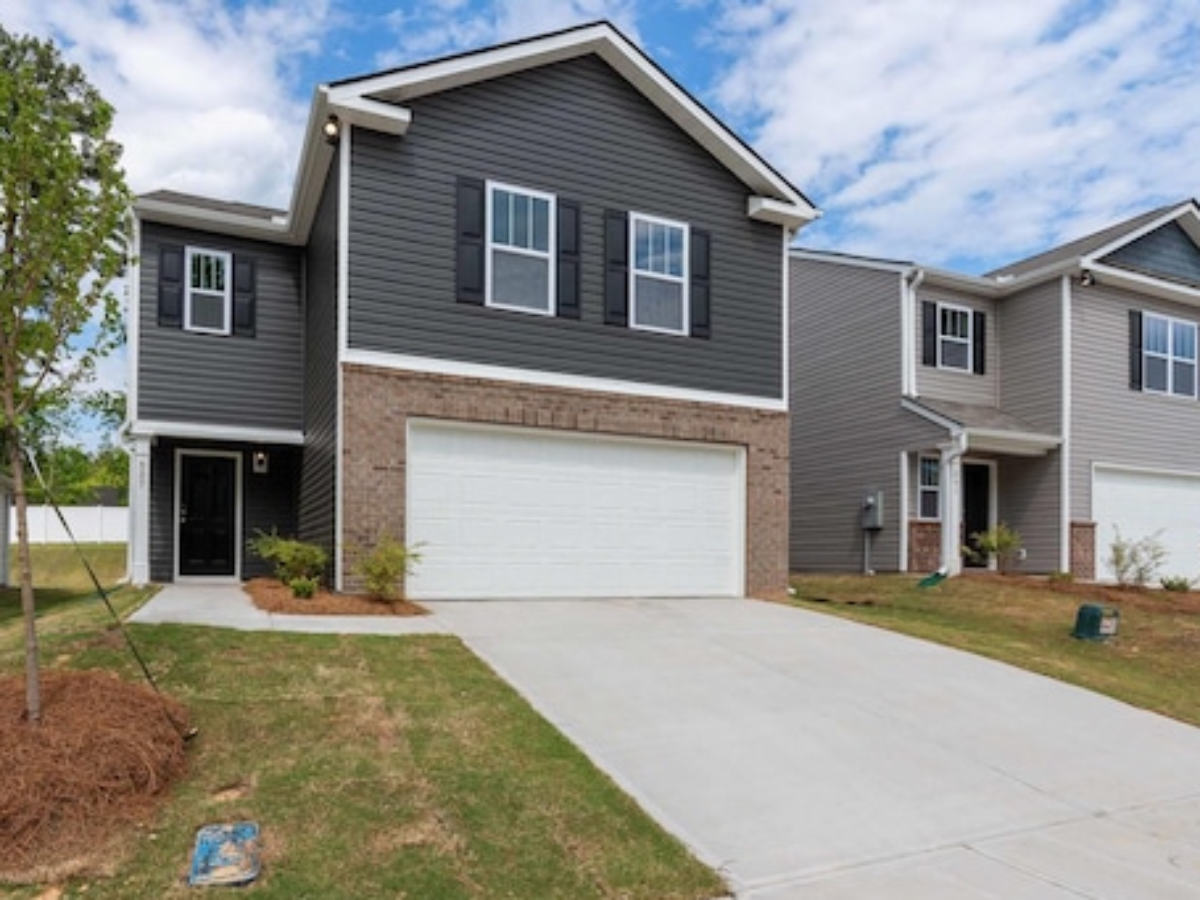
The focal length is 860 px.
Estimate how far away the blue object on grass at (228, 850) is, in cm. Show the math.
Endpoints: (190, 854), (261, 854)
Physical size ≈ 32.4 cm
Size in the image = 261 − 190 = 71 px
Distance = focal length × physical size / size in the image = 860 × 32.4 / 71 = 392.5 cm
